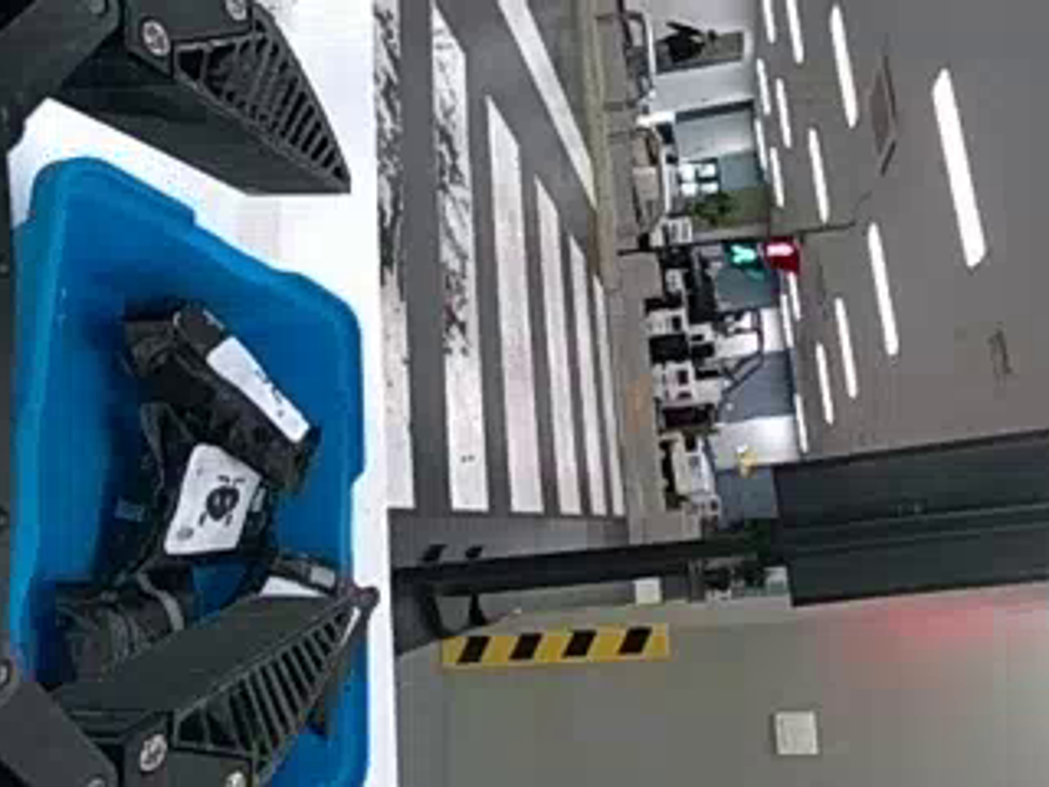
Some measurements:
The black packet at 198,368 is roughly 46 mm across.
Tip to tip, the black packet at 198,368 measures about 121 mm.
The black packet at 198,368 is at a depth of 372 mm.
